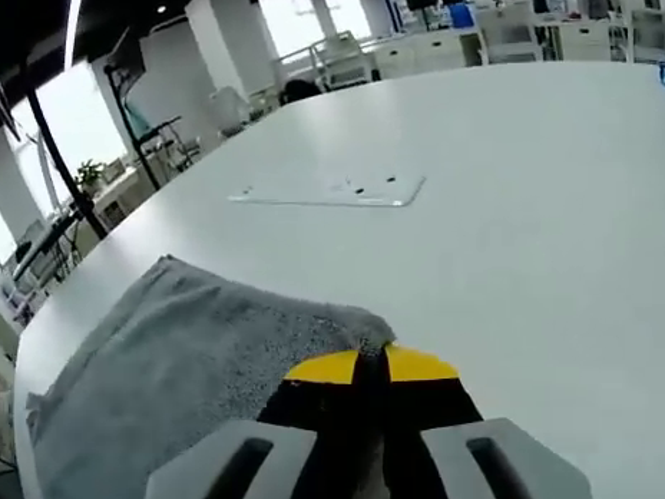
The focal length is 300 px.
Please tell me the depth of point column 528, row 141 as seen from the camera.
261 mm
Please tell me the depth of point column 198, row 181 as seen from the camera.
629 mm
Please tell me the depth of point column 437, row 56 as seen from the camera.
2003 mm
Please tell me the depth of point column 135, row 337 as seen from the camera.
243 mm
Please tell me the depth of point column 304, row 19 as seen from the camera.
4765 mm
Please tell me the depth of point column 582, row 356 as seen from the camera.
104 mm
